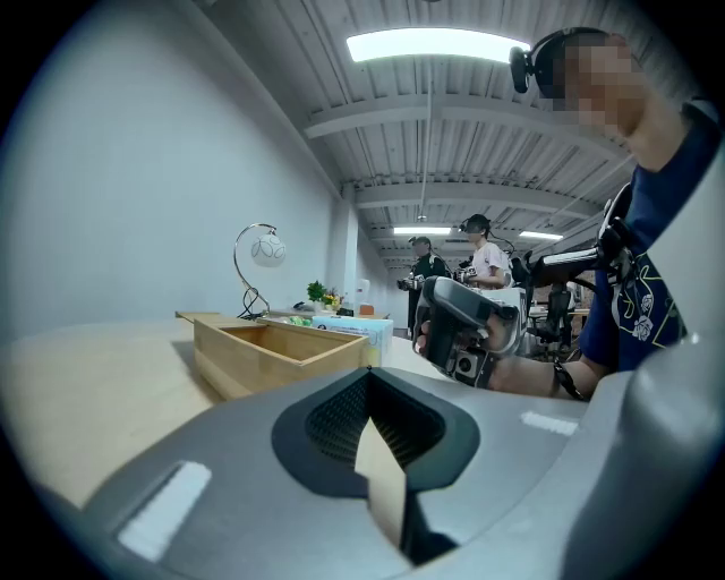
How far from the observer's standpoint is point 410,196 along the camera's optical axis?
2821 millimetres

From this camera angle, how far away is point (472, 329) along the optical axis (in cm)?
18.6

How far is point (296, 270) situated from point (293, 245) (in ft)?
0.935

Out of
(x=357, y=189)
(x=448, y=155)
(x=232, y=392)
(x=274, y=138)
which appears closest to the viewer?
(x=232, y=392)

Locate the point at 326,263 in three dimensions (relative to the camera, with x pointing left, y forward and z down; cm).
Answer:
(57.9, 259.6, -38.3)

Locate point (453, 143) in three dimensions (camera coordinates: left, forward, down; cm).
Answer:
(-127.5, 184.0, -207.0)

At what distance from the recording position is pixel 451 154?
2.050m

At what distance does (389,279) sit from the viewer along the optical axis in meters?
4.959

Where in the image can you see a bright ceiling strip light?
(436, 47)

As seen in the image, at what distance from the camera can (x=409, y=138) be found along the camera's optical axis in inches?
76.74

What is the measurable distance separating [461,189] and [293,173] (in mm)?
2738

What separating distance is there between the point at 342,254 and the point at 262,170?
1.643 meters

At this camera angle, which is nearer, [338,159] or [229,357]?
[229,357]

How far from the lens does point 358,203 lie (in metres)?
3.067

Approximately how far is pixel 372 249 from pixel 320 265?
8.143ft

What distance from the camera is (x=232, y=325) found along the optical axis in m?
0.231

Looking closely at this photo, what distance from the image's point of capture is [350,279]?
2803 mm

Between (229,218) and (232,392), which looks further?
(229,218)
